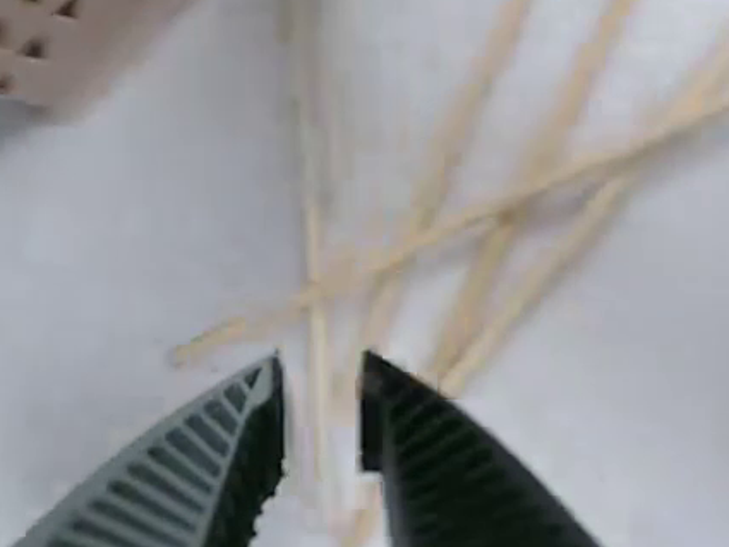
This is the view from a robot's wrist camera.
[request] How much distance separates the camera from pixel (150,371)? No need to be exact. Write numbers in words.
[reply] Two hundred thirty-four millimetres
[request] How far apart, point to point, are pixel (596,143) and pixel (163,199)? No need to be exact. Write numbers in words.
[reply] One hundred twenty-one millimetres
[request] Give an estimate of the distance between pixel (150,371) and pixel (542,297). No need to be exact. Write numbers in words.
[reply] One hundred seventeen millimetres
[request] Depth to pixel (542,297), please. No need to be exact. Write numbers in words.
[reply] Two hundred four millimetres
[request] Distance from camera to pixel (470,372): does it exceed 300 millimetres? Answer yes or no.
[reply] No
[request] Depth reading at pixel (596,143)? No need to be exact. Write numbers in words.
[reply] One hundred ninety-six millimetres
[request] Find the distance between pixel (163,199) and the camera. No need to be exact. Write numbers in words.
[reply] Two hundred twenty-seven millimetres
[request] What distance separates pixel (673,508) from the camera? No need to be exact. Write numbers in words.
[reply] Two hundred three millimetres
